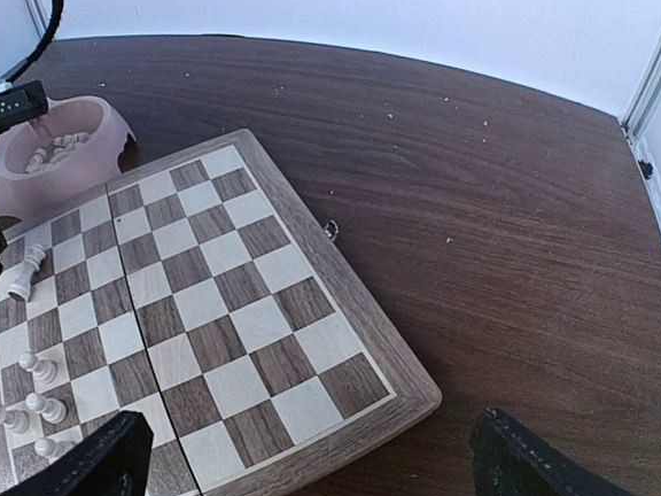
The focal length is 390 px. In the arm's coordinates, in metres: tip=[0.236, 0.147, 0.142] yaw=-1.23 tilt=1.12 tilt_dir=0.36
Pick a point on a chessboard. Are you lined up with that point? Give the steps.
Chessboard: pixel (196, 304)
Going straight down, the gripper lands at: (320, 474)
Offset right in the image ≈ -0.077 m
Offset up in the image ≈ 0.104 m
Image right, in the arm's axes = (cos(yaw), sin(yaw)) = (cos(-1.23), sin(-1.23)) = (0.334, -0.942)
Image up, in the arm's axes = (-sin(yaw), cos(yaw)) = (0.942, 0.334)
Move = offset right · image right + offset up · image up = -0.077 · (0.334, -0.942) + 0.104 · (0.942, 0.334) = (0.072, 0.107) m
Target = tip + move = (0.236, 0.147) + (0.072, 0.107) = (0.308, 0.254) m
Length of the move = √(0.072² + 0.107²) = 0.129 m
Lined up (within 0.02 m)? 0.129 ≥ 0.02, so no
